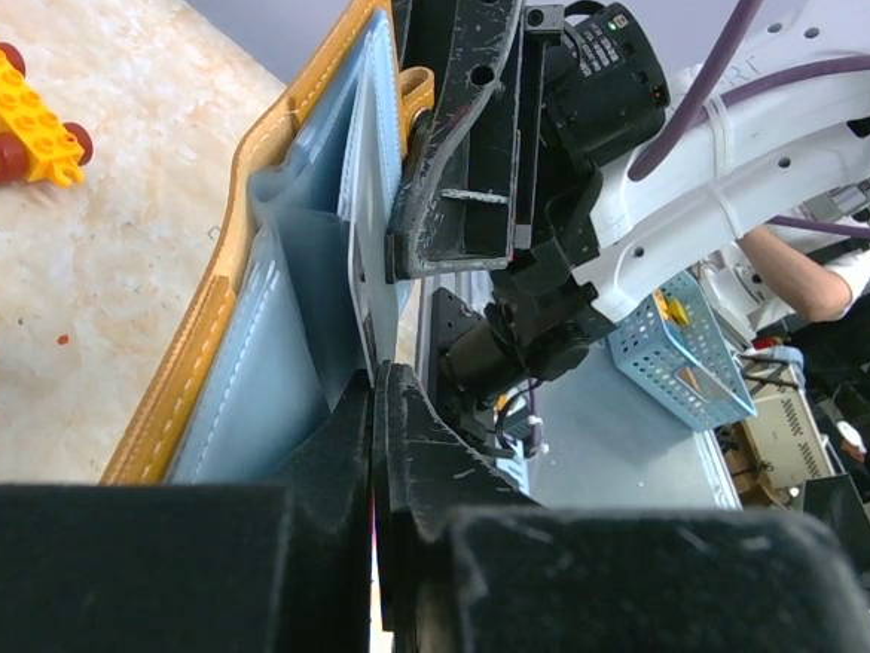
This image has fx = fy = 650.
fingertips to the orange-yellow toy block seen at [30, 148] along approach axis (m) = 0.21
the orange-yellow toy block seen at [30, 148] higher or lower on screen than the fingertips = higher
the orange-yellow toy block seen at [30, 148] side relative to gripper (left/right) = left
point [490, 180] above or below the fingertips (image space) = above
